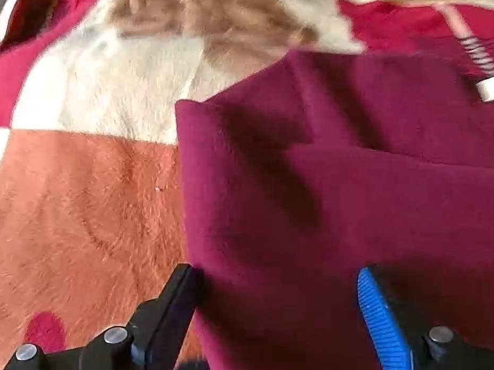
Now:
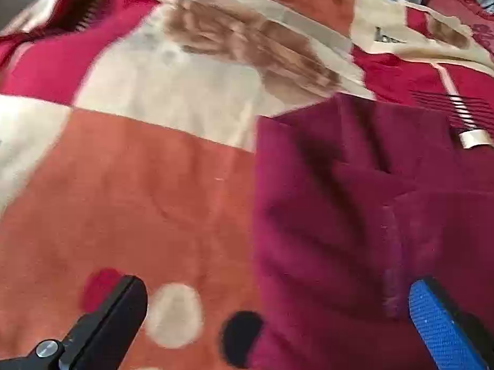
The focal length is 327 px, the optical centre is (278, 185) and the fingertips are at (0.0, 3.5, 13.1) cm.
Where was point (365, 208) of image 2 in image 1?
[328, 203]
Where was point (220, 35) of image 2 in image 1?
[168, 12]
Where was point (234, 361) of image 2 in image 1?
out of view
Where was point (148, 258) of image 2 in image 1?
[84, 297]
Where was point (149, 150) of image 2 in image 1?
[80, 165]
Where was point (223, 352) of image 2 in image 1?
out of view
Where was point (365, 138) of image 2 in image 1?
[335, 104]
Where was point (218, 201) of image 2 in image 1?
[157, 218]
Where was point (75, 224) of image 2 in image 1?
[12, 264]
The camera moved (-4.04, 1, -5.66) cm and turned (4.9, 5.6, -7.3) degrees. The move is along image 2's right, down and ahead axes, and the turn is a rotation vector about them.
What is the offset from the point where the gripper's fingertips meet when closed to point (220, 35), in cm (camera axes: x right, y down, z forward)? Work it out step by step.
In image 1: (168, 12)
Lens distortion: too large to triangulate
Depth ≈ 29.6 cm
Right of the camera ≈ -5.8 cm
Down from the camera ≈ -14.8 cm
From the fingertips = (right, down, depth) − fingertips = (-5.8, -14.8, 29.6) − (0.0, 3.5, 13.1) = (-5.8, -18.3, 16.5) cm
Would closing now pinch that exact spot? no
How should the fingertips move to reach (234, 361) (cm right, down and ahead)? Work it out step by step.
In image 1: out of view, so can't triangulate
Depth ≈ 15.2 cm
Right of the camera ≈ -2.3 cm
Down from the camera ≈ 9.2 cm
From the fingertips = (right, down, depth) − fingertips = (-2.3, 9.2, 15.2) − (0.0, 3.5, 13.1) = (-2.3, 5.7, 2.1) cm
Would closing now pinch that exact spot? no
